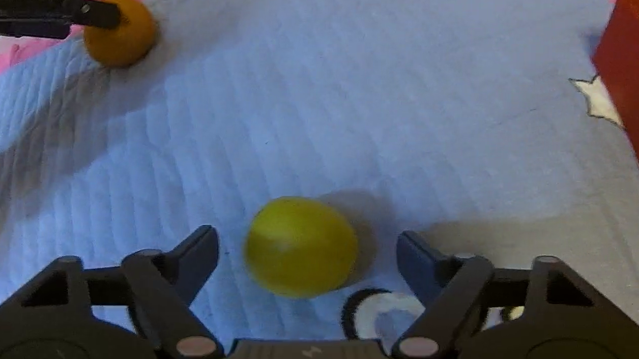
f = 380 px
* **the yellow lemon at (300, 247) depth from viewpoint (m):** 0.148
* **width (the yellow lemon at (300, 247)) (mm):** 49
